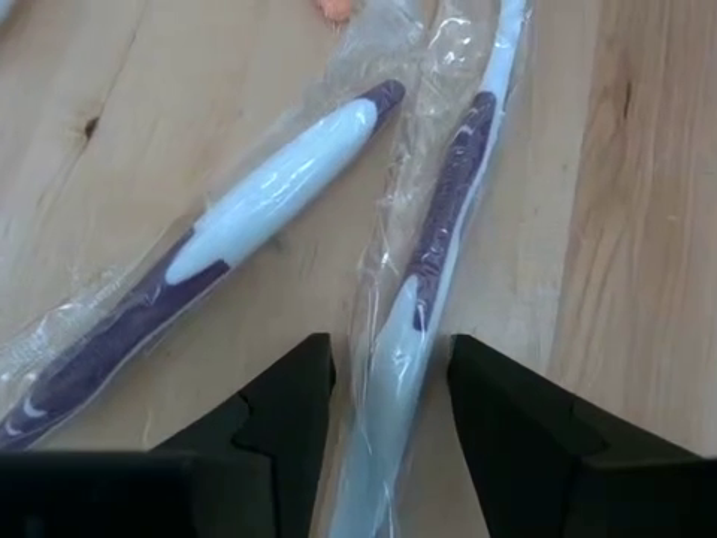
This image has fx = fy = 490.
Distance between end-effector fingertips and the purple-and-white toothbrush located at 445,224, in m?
0.032 meters.
